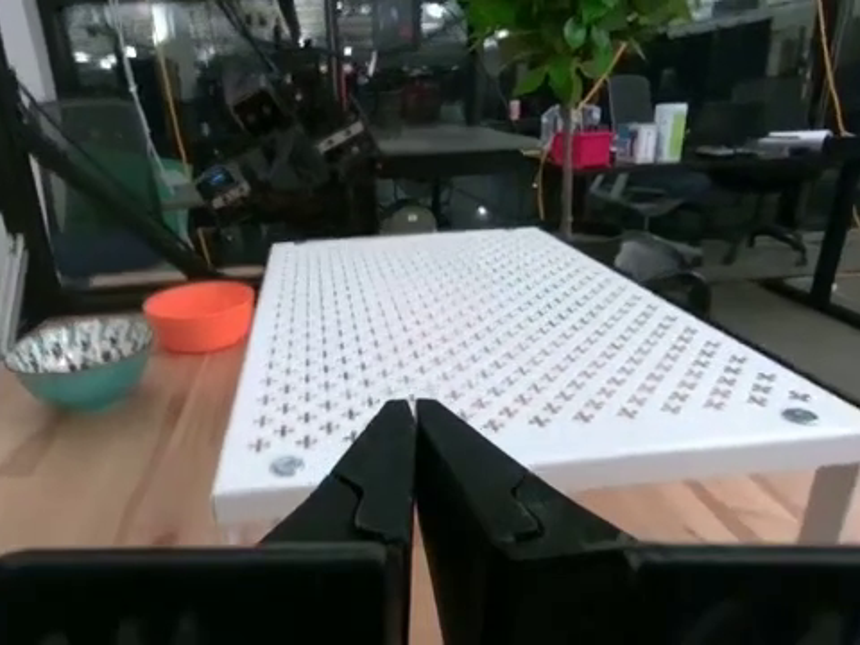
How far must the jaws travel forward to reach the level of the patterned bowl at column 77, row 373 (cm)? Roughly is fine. That'd be 32 cm.
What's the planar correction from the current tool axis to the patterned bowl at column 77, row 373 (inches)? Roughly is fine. The gripper should go 10 in to the left and 6 in down.
